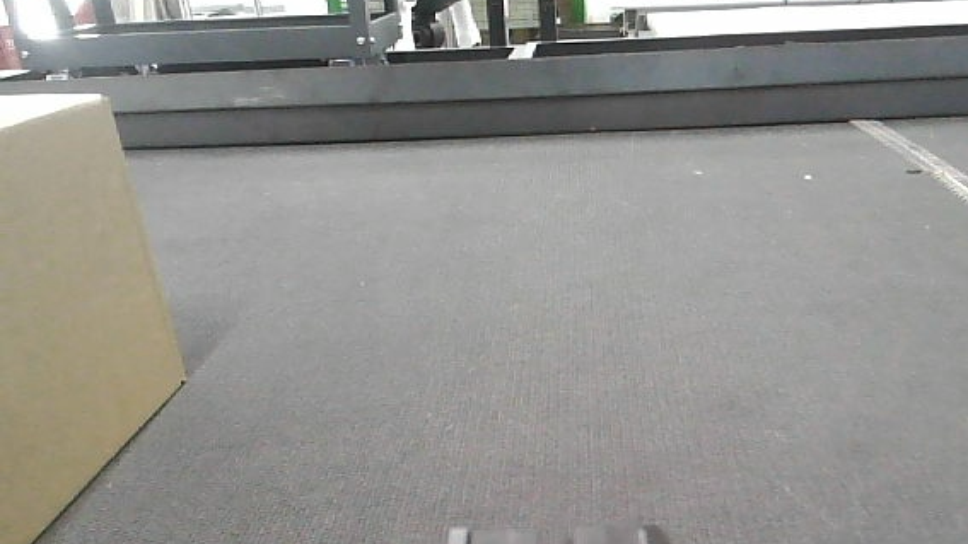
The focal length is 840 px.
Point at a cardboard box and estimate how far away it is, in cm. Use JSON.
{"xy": [89, 348], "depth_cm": 37.4}
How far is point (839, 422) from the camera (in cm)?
38.8
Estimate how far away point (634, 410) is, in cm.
41.0
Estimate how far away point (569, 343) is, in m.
0.47
